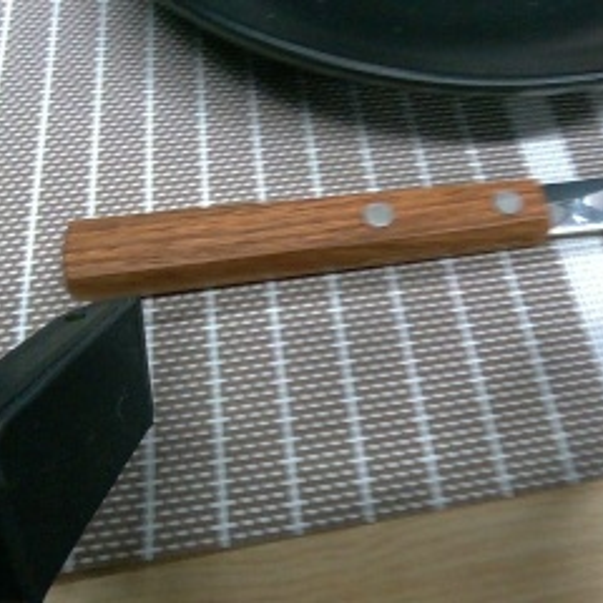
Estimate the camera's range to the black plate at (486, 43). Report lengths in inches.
approx. 4.8 in
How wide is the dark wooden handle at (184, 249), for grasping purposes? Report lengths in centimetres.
approx. 1.4 cm
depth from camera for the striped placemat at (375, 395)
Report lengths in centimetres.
approx. 10.6 cm
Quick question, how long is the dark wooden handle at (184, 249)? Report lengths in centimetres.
approx. 9.6 cm
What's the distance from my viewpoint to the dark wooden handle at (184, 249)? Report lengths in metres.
approx. 0.105 m
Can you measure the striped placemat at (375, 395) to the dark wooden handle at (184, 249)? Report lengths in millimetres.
approx. 46 mm
